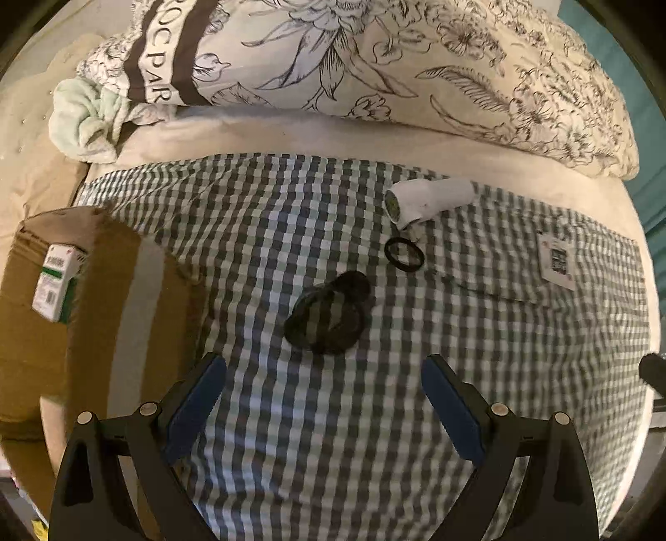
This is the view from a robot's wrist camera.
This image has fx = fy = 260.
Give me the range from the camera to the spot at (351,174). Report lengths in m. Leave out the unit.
0.257

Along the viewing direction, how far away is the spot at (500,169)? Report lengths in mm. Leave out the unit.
261

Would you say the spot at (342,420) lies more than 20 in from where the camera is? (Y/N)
N

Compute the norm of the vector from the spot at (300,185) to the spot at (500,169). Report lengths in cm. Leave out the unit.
27.0

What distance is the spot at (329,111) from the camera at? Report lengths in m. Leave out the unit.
0.265

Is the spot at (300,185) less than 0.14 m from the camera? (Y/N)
N

